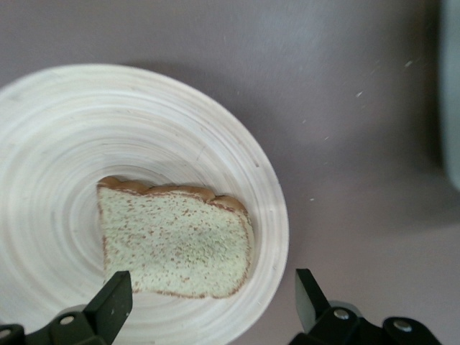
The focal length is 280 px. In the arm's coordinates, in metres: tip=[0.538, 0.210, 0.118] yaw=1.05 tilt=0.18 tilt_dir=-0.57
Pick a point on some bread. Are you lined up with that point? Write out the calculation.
Bread: at (182, 238)
Where the gripper would land: (219, 213)
Offset right in the picture ≈ -0.034 m
Offset up in the picture ≈ -0.027 m
Picture right, in the arm's axes = (cos(yaw), sin(yaw)) = (cos(1.05), sin(1.05)) = (0.498, 0.867)
Picture up, in the arm's axes = (-sin(yaw), cos(yaw)) = (-0.867, 0.498)
Move = offset right × picture right + offset up × picture up = -0.034 × (0.498, 0.867) + (-0.027) × (-0.867, 0.498) = (0.006, -0.043) m
New position = tip + move = (0.538, 0.210) + (0.006, -0.043) = (0.544, 0.167) m
Length of the move = √(0.006² + (-0.043)²) = 0.043 m
Lined up (within 0.02 m)? 0.043 ≥ 0.02, so no
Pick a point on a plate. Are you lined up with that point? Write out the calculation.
Plate: at (80, 123)
Where the gripper would land: (219, 213)
Offset right in the picture ≈ -0.116 m
Offset up in the picture ≈ 0.078 m
Picture right, in the arm's axes = (cos(yaw), sin(yaw)) = (cos(1.05), sin(1.05)) = (0.498, 0.867)
Picture up, in the arm's axes = (-sin(yaw), cos(yaw)) = (-0.867, 0.498)
Move = offset right × picture right + offset up × picture up = -0.116 × (0.498, 0.867) + 0.078 × (-0.867, 0.498) = (-0.125, -0.062) m
New position = tip + move = (0.538, 0.210) + (-0.125, -0.062) = (0.413, 0.148) m
Length of the move = √((-0.125)² + (-0.062)²) = 0.140 m
Lined up (within 0.02 m)? 0.140 ≥ 0.02, so no
